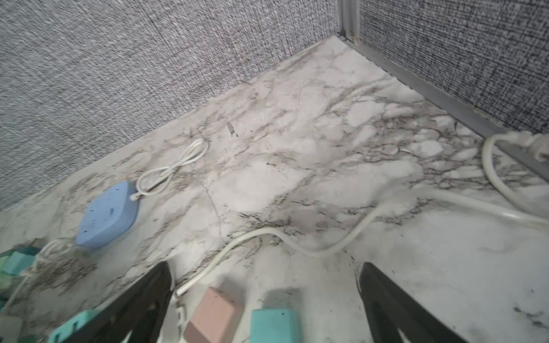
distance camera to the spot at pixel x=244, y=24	40.9 cm
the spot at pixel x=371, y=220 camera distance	20.9 cm
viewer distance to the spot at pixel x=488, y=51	24.6 cm
